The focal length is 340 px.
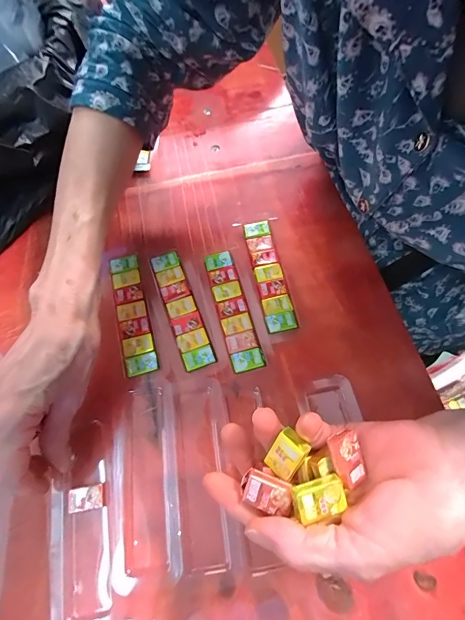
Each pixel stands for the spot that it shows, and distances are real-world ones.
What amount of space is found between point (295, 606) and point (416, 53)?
0.333 m

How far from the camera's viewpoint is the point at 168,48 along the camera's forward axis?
0.244m

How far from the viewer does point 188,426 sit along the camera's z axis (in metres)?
0.272

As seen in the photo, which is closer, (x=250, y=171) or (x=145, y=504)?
(x=145, y=504)

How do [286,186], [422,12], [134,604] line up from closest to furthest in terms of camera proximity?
[422,12], [134,604], [286,186]

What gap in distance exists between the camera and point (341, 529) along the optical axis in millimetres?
155

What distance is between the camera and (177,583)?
0.230 meters

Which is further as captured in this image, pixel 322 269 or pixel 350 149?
pixel 322 269

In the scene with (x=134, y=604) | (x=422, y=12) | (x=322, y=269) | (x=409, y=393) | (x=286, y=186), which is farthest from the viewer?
(x=286, y=186)

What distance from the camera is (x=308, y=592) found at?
0.228 m

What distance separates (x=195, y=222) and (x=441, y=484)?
0.976 ft

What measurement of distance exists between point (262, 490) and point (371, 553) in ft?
0.183

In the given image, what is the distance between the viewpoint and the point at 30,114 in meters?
0.293

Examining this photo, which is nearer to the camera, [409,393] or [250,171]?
[409,393]

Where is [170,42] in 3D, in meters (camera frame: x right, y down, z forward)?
(-0.044, -0.188, 0.239)

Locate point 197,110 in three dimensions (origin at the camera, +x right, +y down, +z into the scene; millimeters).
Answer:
(-44, -252, 429)

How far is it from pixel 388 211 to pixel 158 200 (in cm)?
23.3

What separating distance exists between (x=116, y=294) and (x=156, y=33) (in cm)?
20.2

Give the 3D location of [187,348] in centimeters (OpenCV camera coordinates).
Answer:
(-3.9, 3.3, 29.2)

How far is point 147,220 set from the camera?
36.0 centimetres

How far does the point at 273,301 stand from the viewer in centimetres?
30.9

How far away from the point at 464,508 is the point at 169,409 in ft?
0.652

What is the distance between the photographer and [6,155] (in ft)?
0.953
